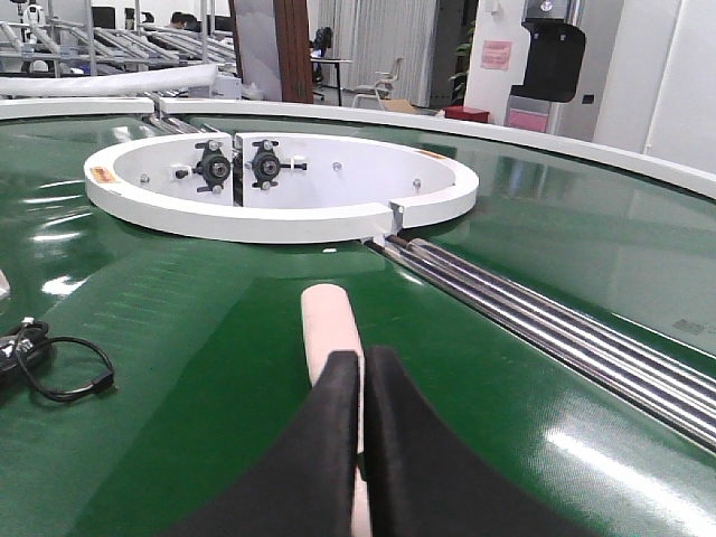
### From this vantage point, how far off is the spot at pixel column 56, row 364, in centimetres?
42.5 cm.

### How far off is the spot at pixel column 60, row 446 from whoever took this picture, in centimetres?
The camera is 34.4 cm from the spot at pixel column 60, row 446.

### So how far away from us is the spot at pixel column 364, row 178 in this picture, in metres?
1.199 m, roughly.

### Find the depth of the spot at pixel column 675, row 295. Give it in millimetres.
The camera is 641 mm from the spot at pixel column 675, row 295.

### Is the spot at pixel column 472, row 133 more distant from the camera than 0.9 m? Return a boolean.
True

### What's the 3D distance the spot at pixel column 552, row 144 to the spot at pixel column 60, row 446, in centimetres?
Just about 141.5 cm.

